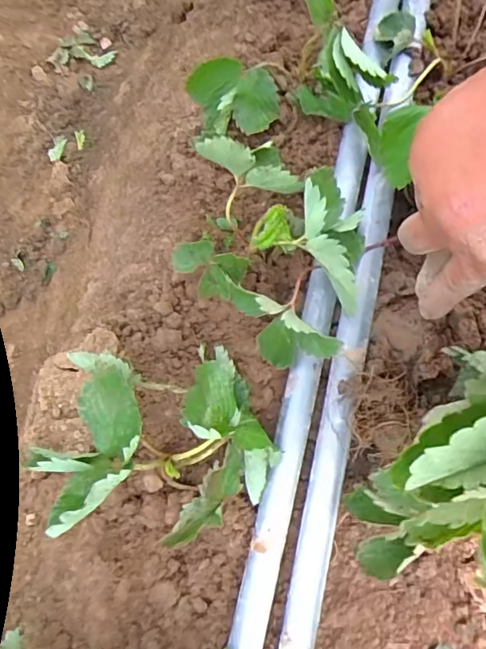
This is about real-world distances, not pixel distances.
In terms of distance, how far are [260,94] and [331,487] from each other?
29.3 cm

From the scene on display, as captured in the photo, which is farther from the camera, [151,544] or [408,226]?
[151,544]

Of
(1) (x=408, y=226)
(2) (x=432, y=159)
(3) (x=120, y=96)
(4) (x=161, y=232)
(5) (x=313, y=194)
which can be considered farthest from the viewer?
(3) (x=120, y=96)

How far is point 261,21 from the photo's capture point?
42.7 centimetres

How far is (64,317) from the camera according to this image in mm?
571

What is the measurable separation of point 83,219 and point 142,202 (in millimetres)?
205

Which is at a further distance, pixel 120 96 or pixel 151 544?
pixel 120 96

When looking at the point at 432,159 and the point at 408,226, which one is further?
the point at 408,226

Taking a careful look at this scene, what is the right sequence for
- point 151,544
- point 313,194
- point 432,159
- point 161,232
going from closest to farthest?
point 432,159 < point 313,194 < point 151,544 < point 161,232

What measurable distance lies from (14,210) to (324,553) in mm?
559

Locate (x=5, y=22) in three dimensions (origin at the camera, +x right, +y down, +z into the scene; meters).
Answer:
(-0.338, -0.430, 0.696)

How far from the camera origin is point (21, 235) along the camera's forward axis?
0.62m

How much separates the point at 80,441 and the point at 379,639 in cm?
23.5

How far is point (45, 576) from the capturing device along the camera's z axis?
32.7 cm

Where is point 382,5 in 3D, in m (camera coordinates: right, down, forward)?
(0.112, -0.258, 0.395)

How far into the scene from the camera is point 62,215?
61.6cm

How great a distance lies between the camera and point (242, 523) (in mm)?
328

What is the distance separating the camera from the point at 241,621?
302 millimetres

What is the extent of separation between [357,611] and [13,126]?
2.240 ft

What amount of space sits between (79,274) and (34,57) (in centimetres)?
35.2

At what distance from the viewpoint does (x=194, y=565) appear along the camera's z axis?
0.33m

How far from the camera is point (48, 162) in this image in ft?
2.12

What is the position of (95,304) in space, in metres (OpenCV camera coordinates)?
(-0.134, -0.018, 0.443)
